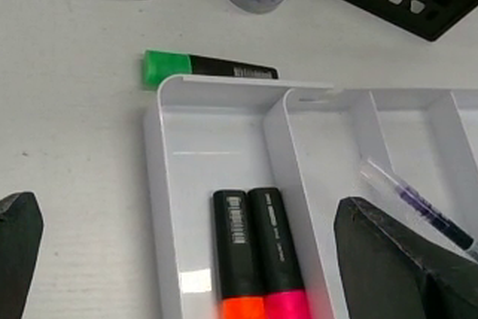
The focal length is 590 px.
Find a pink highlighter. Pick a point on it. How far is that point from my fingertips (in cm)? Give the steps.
Where the fingertips would meet: at (185, 209), depth ≈ 14.9 cm
Pink highlighter: at (285, 301), depth ≈ 37.4 cm
Forward = object depth - fingertip depth = 37.4 - 14.9 = 22.5 cm
Right of the fingertips ≈ 5.6 cm
Down from the fingertips ≈ 8.5 cm
Total distance = √(forward² + right² + down²) = √(22.5² + 5.6² + 8.5²) = 24.7 cm
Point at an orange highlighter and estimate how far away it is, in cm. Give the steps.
Pixel: (239, 270)
Edges: (217, 273), (259, 270)
Apparent size = √((259 - 217)² + (273 - 270)²) = 42 px
Actual size ≈ 2.7 cm
Distance from the camera = focal length × actual size / apparent size = 590 × 2.7 / 42 = 37.9 cm
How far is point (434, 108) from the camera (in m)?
0.496
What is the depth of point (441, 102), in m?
0.487
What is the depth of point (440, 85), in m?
0.523
